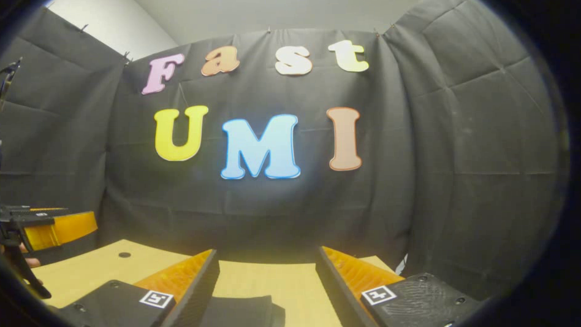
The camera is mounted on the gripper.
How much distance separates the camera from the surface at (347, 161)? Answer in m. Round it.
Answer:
0.85 m
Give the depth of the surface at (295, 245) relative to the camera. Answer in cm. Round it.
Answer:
79 cm
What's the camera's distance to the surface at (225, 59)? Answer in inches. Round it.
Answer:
38 in
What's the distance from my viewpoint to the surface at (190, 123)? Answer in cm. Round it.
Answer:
89 cm
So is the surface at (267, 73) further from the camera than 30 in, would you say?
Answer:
yes
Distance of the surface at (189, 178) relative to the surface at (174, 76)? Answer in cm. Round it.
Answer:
76 cm
